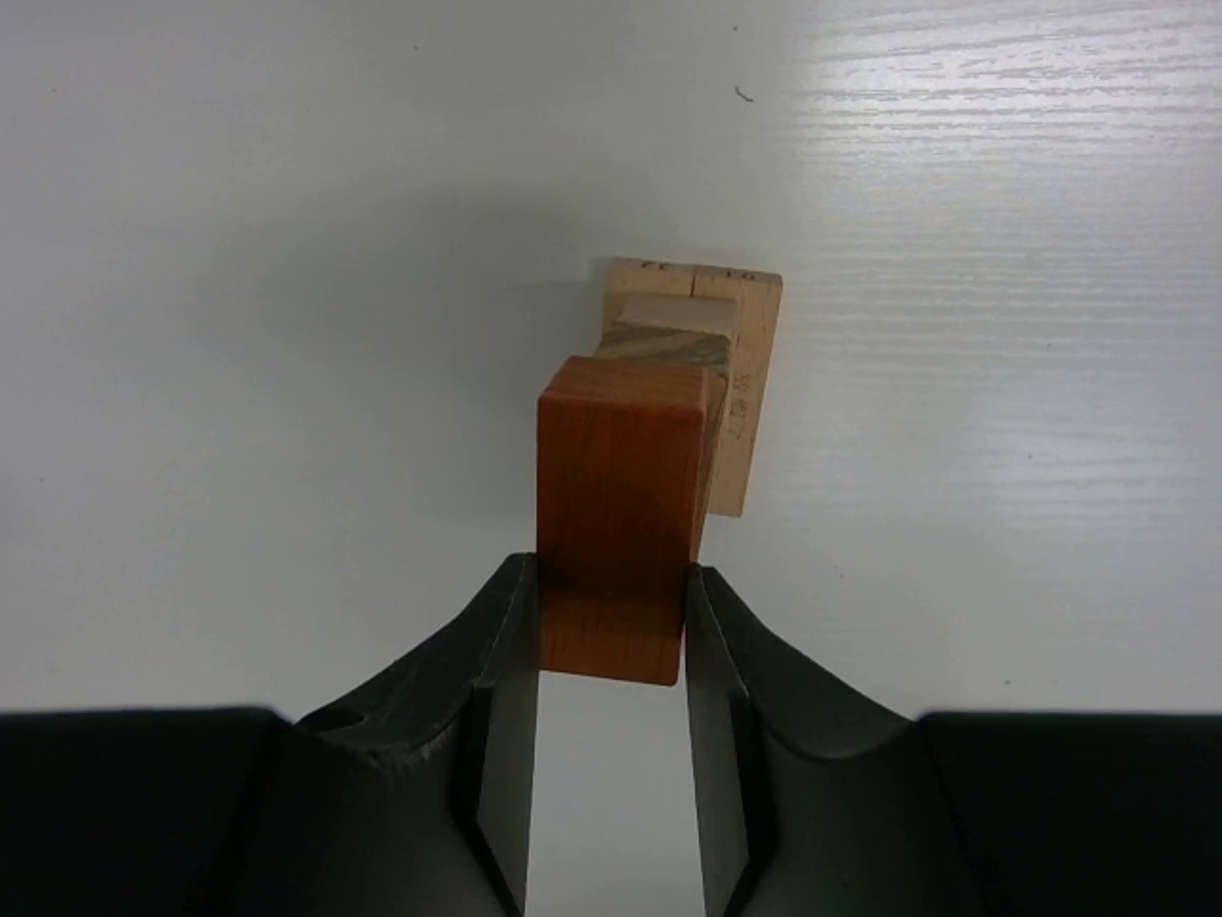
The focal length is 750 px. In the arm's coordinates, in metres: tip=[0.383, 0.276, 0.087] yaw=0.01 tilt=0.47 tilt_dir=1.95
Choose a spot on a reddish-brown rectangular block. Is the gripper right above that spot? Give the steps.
Reddish-brown rectangular block: at (621, 421)
Where the gripper would land: (610, 577)
Offset right in the image ~ 0.003 m
Offset up in the image ~ 0.035 m
Image right, in the arm's axes = (cos(yaw), sin(yaw)) = (cos(0.01), sin(0.01)) = (1.000, 0.010)
Image up, in the arm's axes = (-sin(yaw), cos(yaw)) = (-0.010, 1.000)
Move = offset right * image right + offset up * image up = 0.003 * (1.000, 0.010) + 0.035 * (-0.010, 1.000) = (0.003, 0.035) m
New position = tip + move = (0.383, 0.276) + (0.003, 0.035) = (0.386, 0.311) m
Length of the move = sqrt(0.003**2 + 0.035**2) = 0.035 m
Lined up (within 0.02 m)? 0.035 >= 0.02, so no
